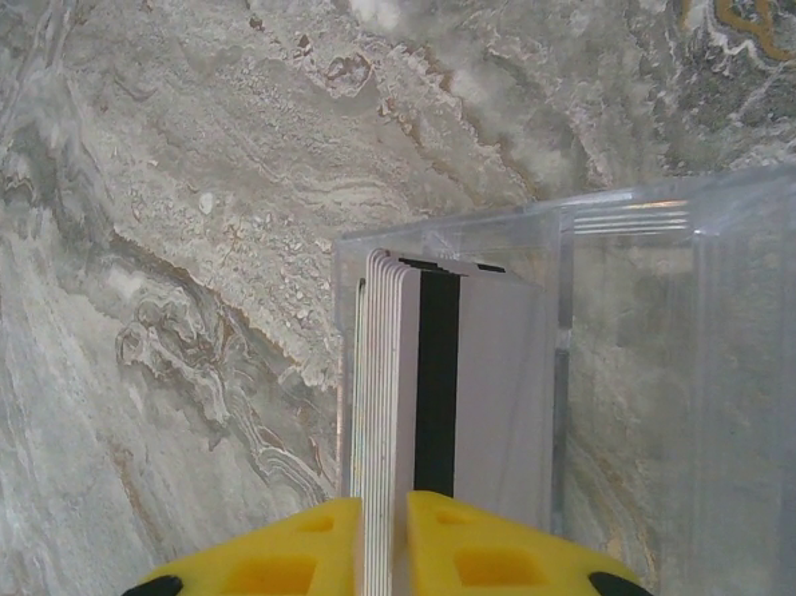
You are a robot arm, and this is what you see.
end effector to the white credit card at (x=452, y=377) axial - 1.9cm
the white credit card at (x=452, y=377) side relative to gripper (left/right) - Right
